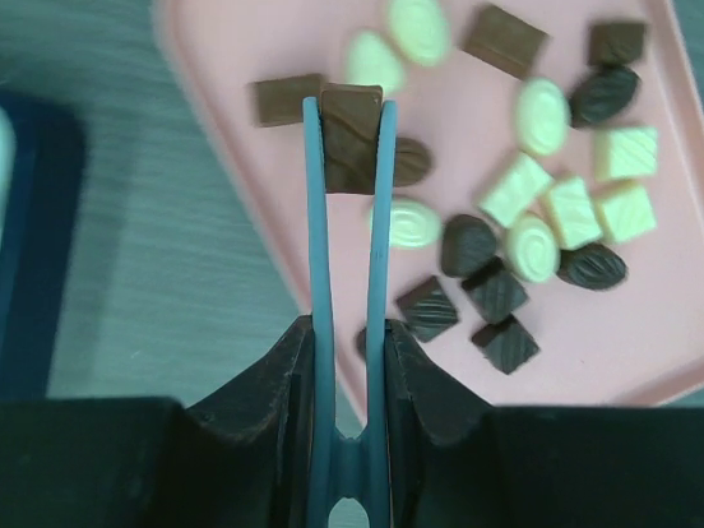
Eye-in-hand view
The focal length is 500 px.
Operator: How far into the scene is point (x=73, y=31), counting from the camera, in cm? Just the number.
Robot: 23.3
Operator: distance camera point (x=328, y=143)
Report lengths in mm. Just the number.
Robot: 161
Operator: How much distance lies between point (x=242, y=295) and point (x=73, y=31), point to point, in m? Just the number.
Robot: 0.147
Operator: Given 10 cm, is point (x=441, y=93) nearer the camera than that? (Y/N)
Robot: N
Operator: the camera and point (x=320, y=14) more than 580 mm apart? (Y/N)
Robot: N
